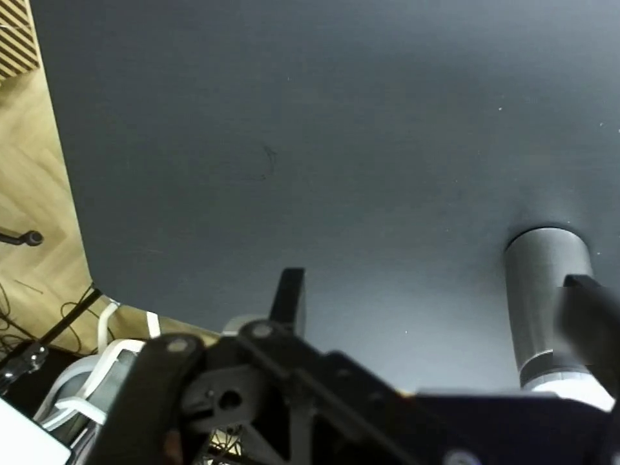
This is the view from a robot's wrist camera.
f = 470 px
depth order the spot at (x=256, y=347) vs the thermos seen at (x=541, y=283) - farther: the thermos seen at (x=541, y=283)
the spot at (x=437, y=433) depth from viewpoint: 7.2 cm
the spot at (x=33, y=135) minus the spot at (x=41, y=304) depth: -56.1 cm
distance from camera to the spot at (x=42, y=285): 226.5 cm
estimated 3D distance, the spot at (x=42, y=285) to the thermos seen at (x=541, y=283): 231.5 cm
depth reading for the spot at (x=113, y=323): 212.6 cm
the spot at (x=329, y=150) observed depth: 57.7 cm
